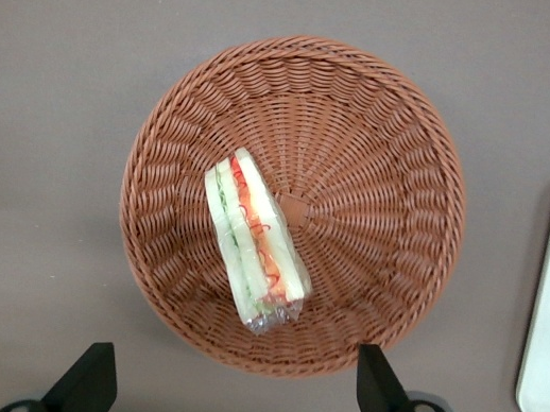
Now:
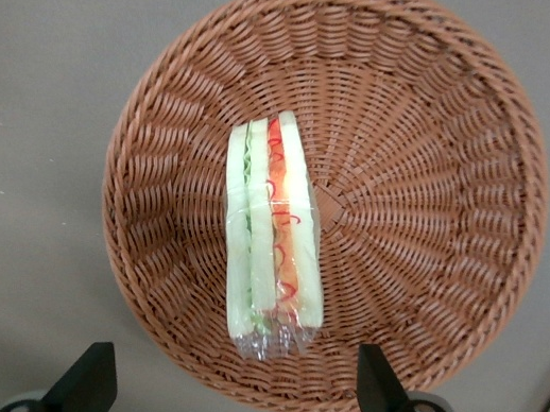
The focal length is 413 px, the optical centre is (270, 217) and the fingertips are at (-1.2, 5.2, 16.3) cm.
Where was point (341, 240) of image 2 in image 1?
[315, 229]
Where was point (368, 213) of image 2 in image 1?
[329, 202]
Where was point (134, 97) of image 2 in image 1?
[135, 147]
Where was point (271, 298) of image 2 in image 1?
[263, 288]
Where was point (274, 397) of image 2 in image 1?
[276, 364]
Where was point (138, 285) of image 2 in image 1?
[158, 289]
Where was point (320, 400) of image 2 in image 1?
[313, 362]
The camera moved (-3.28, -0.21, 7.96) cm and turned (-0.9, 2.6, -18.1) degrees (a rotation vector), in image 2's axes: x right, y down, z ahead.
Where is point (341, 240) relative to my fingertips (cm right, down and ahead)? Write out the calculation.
Match in image 1: (315, 229)
Lens distortion: small
Without the rotation = (315, 229) rotated by (0.9, -2.6, 18.1) degrees = (291, 233)
Disparity in x = 291 - 341 = -50 px
Pixels from centre = 291 - 270 = 21 px
Depth = (focal length * move right - pixels from centre * move ahead) / disparity = (413 * (-3.28) - 21 * 7.96) / (-50) = (-1354.64 - 167.16) / (-50) = -1521.8 / (-50) = 30.4 cm
Right of the camera = (x - centre x) * depth / focal length = (341 - 270) * 30.4 / 413 = 5.2 cm
Down from the camera = (y - centre y) * depth / focal length = (240 - 217) * 30.4 / 413 = 1.7 cm
From the fingertips = (right, down, depth) - fingertips = (5.2, 1.7, 30.4) - (-1.2, 5.2, 16.3) = (6.4, -3.5, 14.1) cm
Between the fingers? no
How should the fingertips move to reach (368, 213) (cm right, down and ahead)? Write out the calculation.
Match in image 1: (329, 202)
Lens distortion: small
Without the rotation = (329, 202) rotated by (0.9, -2.6, 18.1) degrees = (313, 212)
Disparity in x = 313 - 368 = -55 px
Pixels from centre = 313 - 270 = 43 px
Depth = (focal length * move right - pixels from centre * move ahead) / disparity = (413 * (-3.28) - 43 * 7.96) / (-55) = (-1354.64 - 342.28) / (-55) = -1696.92 / (-55) = 30.9 cm
Right of the camera = (x - centre x) * depth / focal length = (368 - 270) * 30.9 / 413 = 7.3 cm
Down from the camera = (y - centre y) * depth / focal length = (213 - 217) * 30.9 / 413 = -0.3 cm
From the fingertips = (right, down, depth) - fingertips = (7.3, -0.3, 30.9) - (-1.2, 5.2, 16.3) = (8.5, -5.5, 14.6) cm
Between the fingers? no
